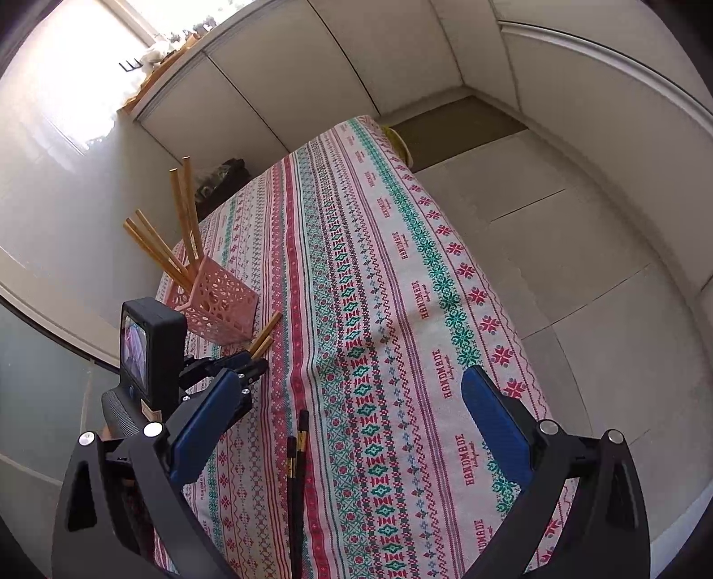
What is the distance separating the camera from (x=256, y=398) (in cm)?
26.9

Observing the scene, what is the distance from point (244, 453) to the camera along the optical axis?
24.0 cm

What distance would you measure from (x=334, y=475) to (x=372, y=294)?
171 mm

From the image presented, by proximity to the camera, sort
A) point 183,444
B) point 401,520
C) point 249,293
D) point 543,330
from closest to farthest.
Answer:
point 183,444, point 401,520, point 249,293, point 543,330

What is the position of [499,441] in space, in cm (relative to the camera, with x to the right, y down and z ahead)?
(4.7, 5.0, 7.2)

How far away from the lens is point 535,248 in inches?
20.16

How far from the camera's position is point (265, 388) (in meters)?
0.271

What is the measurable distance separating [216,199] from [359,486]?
94.4 cm

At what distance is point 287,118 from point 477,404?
1.103 m

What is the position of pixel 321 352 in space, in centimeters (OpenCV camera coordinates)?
(-3.3, 6.0, 25.7)

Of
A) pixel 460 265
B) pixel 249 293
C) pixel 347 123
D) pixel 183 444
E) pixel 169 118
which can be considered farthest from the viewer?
pixel 169 118

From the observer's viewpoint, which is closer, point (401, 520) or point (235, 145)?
point (401, 520)

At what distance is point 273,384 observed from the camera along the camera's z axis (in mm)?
268

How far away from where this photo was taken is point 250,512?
198 millimetres

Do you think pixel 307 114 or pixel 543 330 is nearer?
pixel 543 330

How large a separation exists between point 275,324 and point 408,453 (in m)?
0.206

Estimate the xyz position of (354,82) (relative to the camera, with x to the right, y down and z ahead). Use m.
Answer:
(-0.002, -0.771, 0.814)

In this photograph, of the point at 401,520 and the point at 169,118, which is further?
the point at 169,118

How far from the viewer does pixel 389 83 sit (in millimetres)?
837

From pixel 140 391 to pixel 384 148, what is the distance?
43.2 centimetres

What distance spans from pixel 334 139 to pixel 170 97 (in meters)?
0.805

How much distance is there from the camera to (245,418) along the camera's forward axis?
264 mm

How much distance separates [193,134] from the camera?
2.701 feet
